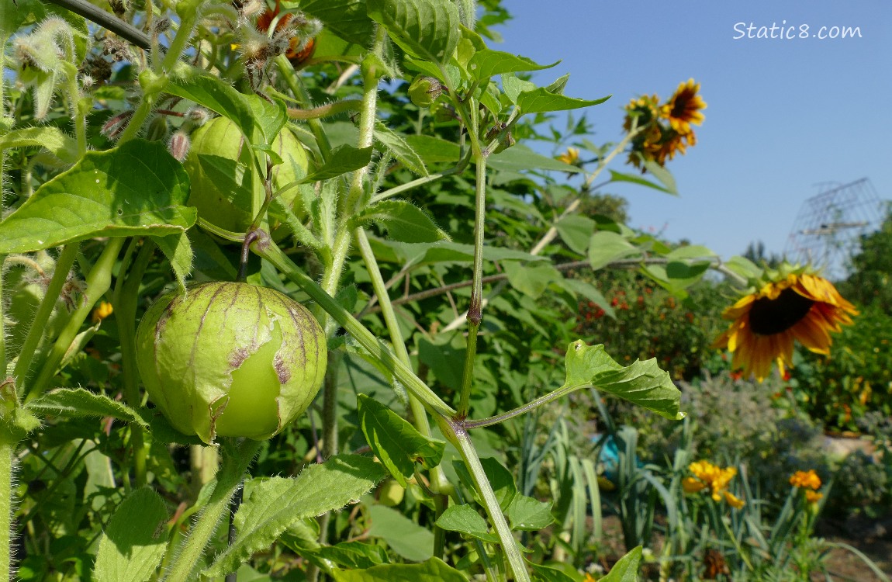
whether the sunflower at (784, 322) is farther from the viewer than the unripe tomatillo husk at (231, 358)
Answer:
yes
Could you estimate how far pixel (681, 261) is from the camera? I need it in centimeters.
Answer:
64 centimeters
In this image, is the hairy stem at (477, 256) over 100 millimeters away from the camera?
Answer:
yes
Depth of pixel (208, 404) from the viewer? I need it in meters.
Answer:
0.22 meters
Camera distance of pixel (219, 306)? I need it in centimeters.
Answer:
23 centimeters
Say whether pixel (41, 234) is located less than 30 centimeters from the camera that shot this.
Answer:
yes
